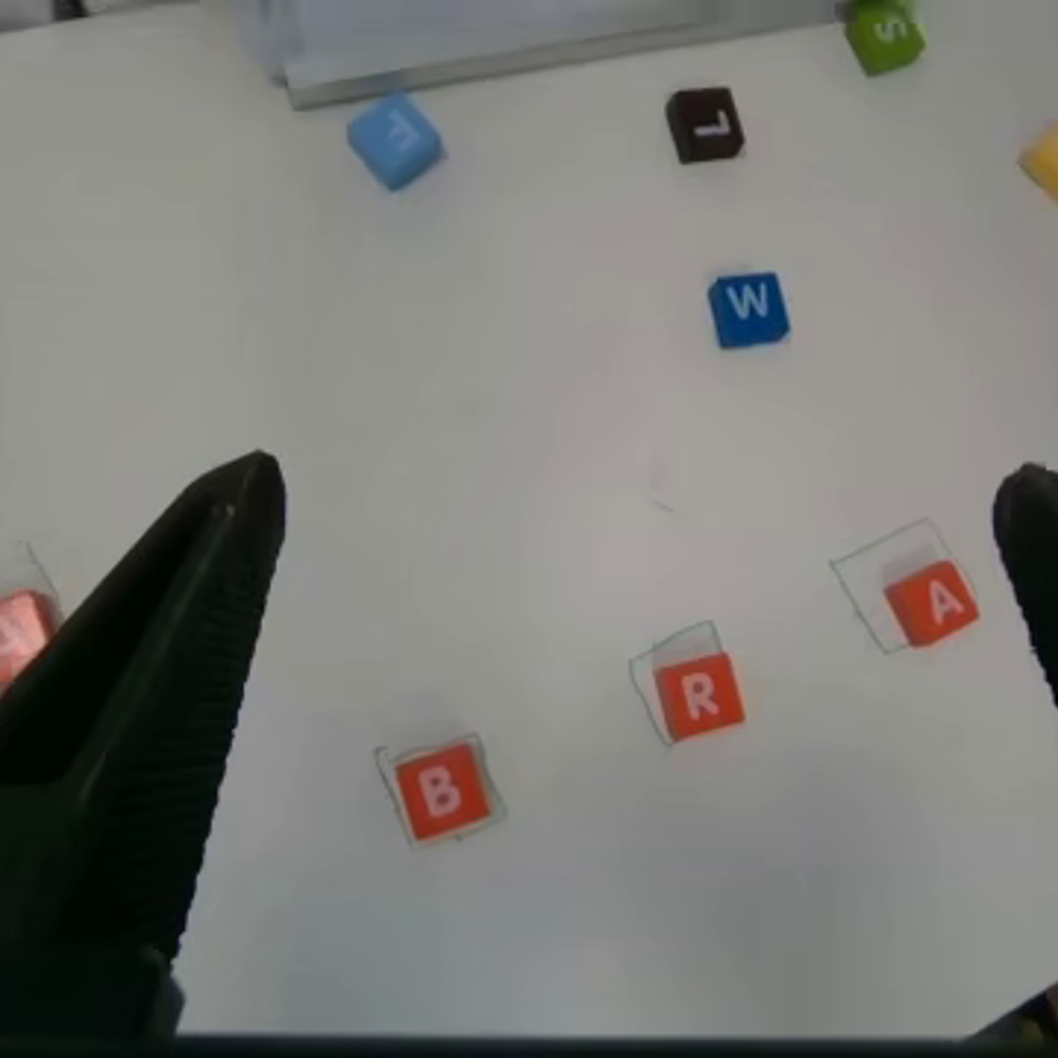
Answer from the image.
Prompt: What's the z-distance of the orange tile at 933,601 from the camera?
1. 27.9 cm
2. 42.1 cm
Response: 2

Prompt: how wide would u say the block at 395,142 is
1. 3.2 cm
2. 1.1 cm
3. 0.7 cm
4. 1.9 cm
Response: 1

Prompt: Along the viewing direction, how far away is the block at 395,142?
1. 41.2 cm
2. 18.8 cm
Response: 1

